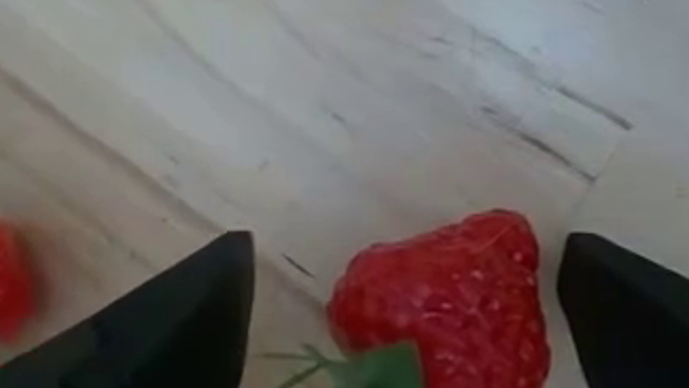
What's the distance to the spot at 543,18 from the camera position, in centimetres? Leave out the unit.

11.4

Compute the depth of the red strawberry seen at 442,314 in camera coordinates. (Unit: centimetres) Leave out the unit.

9.0

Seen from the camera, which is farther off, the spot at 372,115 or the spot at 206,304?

spot at 372,115

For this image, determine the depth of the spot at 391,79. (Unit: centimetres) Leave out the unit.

11.8

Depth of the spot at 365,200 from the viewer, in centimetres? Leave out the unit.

11.9

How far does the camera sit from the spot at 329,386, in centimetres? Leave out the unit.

12.0

